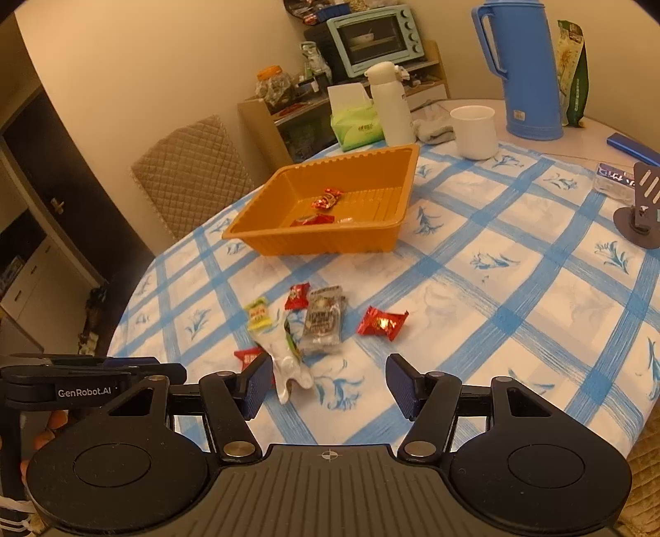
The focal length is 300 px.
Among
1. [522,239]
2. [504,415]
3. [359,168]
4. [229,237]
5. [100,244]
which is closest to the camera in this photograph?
[504,415]

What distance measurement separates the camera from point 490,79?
97.8 centimetres

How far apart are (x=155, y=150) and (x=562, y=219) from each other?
4.283 ft

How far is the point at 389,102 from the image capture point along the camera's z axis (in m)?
0.54

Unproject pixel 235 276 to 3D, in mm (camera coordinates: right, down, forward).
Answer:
(-150, -14, 477)

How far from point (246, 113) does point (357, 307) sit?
119.5cm

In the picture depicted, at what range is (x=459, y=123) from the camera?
1.433 feet

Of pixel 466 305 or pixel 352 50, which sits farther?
pixel 352 50

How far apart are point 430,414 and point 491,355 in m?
0.22

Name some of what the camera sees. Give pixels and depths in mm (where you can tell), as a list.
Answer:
- phone stand (639, 219)
- grey bar (324, 322): 321 mm
- quilted chair (194, 174): 1130 mm
- red foil candy (382, 323): 298 mm
- small red candy (298, 295): 373 mm
- long silver-green pouch (289, 355): 305 mm

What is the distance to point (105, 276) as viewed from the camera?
8.749ft

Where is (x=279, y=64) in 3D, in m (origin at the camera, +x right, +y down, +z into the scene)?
(-0.237, -1.057, 1.186)

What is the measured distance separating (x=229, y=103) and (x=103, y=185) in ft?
2.33

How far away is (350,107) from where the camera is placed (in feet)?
2.09

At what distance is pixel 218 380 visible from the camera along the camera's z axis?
0.09 meters

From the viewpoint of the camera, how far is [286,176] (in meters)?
0.56

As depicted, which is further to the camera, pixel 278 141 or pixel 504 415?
pixel 278 141

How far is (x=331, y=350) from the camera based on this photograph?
0.31 metres
